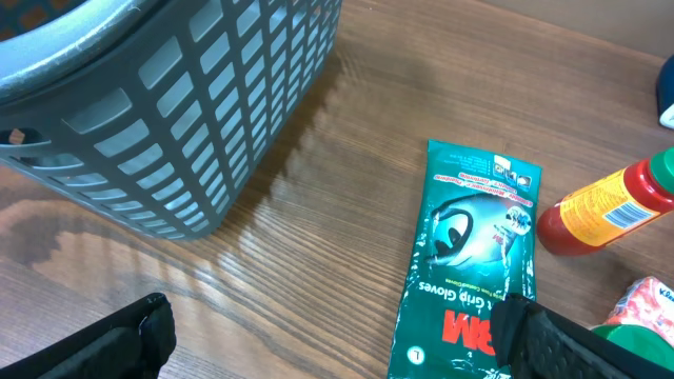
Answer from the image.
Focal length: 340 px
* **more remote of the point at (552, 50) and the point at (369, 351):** the point at (552, 50)
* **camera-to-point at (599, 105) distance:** 0.492 m
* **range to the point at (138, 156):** 0.182 m
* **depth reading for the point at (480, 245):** 0.363 m
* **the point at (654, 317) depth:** 0.332 m
